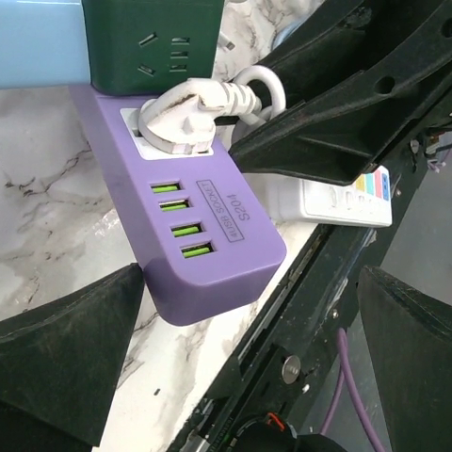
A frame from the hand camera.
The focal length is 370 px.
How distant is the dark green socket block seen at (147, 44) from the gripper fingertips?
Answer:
10.4 centimeters
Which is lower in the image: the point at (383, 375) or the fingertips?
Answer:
the point at (383, 375)
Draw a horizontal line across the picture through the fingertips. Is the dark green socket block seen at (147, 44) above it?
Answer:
yes
